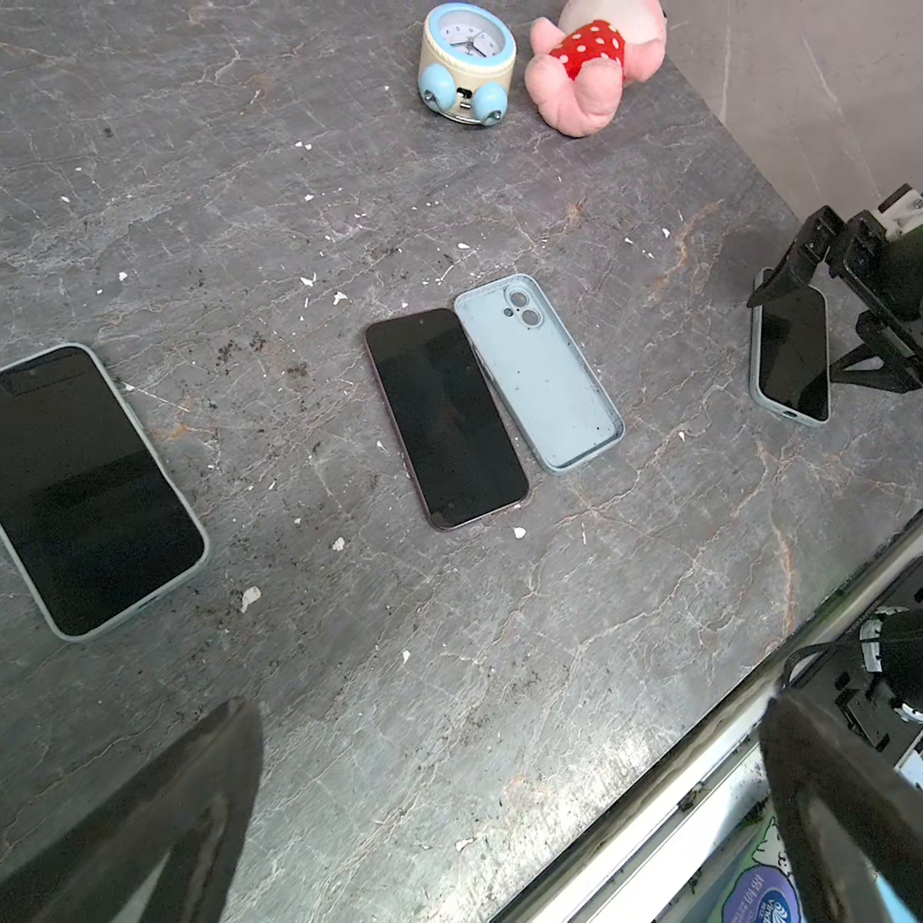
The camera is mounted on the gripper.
(1) Does the bare phone lie on the left-hand or right-hand side of the gripper?
[a] left [b] right
Solution: [a] left
(2) Does the empty pale blue case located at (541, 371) appear on the right-hand side relative to the gripper?
[a] Yes [b] No
Solution: [a] Yes
(3) how far till the fingertips are even with the empty pale blue case
[a] 19.8 cm [b] 31.2 cm [c] 12.6 cm [d] 8.0 cm
Solution: [b] 31.2 cm
(4) Approach-axis distance from fingertips to the bare phone, please.
[a] 25.7 cm [b] 54.0 cm
Solution: [a] 25.7 cm
